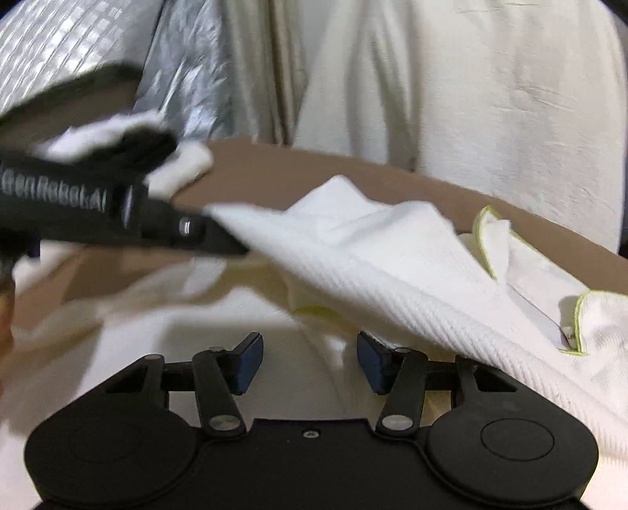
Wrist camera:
Question: Work out whether point (x=366, y=102) or point (x=425, y=82) is the more distant one.
Answer: point (x=366, y=102)

Question: Please estimate how far point (x=392, y=83) lies from point (x=425, y=82). Give it in mm.
Answer: 96

Question: Which lies at the greater depth: point (x=430, y=55) or point (x=135, y=448)?
Answer: point (x=430, y=55)

Question: Tell me how far into the scene point (x=392, y=83) sits, measured from the camera. Give it in mm.
Answer: 468

Question: How far away does point (x=148, y=66) sit from the point where this was shot (mm)?
Answer: 704

Question: I'd like the distance from the camera to point (x=361, y=108). Give it in mm.
Answer: 564

